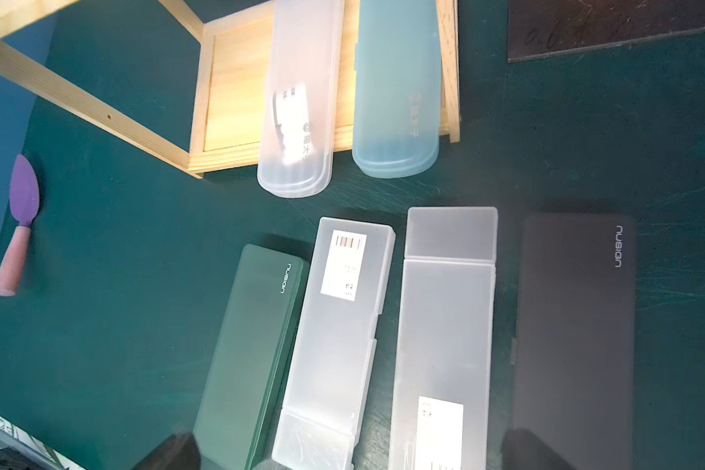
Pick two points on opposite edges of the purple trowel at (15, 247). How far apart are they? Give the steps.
True size ≈ 20.7 cm
Edges: (7, 296), (30, 164)
Size in the image = √((30 - 7)² + (296 - 164)²) = 134 px
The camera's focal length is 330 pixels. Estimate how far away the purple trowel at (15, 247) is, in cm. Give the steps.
Distance from the camera = focal length × true size / size in the image = 330 × 20.7 / 134 = 51.0 cm
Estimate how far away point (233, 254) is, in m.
0.37
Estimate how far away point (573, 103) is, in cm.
27.1
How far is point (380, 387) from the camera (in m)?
0.30
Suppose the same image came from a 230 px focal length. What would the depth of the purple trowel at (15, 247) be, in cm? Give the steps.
Distance from the camera = focal length × true size / size in the image = 230 × 20.7 / 134 = 35.5 cm
